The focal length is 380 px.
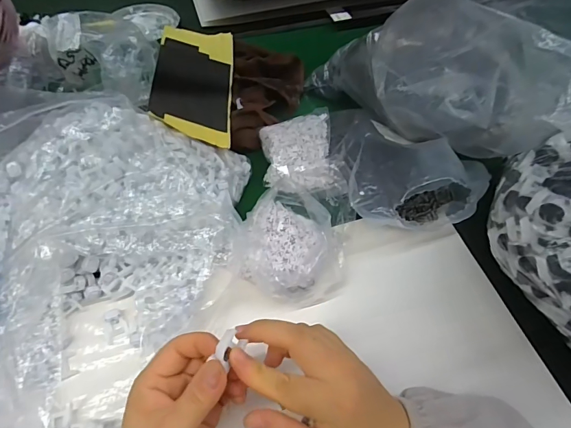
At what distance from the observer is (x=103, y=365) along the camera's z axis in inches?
13.98

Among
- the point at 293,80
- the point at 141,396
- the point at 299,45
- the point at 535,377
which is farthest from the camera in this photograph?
the point at 299,45

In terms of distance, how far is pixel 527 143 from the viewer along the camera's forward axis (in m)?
0.383

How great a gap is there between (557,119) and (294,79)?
375mm

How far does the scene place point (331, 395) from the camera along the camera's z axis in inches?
9.58

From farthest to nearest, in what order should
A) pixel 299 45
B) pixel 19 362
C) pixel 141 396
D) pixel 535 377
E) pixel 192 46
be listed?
pixel 299 45 → pixel 192 46 → pixel 535 377 → pixel 19 362 → pixel 141 396

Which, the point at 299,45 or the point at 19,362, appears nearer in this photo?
the point at 19,362

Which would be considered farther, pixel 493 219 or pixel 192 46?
pixel 192 46

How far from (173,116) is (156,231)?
0.149 meters

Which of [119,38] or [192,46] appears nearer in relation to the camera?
[119,38]

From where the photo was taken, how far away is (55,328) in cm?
34.8

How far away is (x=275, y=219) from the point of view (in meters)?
0.430

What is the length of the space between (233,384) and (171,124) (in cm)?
28.7

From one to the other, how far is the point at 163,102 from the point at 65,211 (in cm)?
16.1

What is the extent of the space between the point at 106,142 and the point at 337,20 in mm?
487

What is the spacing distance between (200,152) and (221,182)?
41 millimetres

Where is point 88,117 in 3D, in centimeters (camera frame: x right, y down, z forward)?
(-20.9, -10.2, 40.7)

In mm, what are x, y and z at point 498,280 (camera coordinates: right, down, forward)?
(221, 69, 398)

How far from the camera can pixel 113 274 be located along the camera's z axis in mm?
375

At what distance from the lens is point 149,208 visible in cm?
35.7

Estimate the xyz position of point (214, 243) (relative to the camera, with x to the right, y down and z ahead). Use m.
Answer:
(-0.072, 0.030, 0.387)

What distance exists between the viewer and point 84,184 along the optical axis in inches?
15.39

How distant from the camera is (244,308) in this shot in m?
0.378
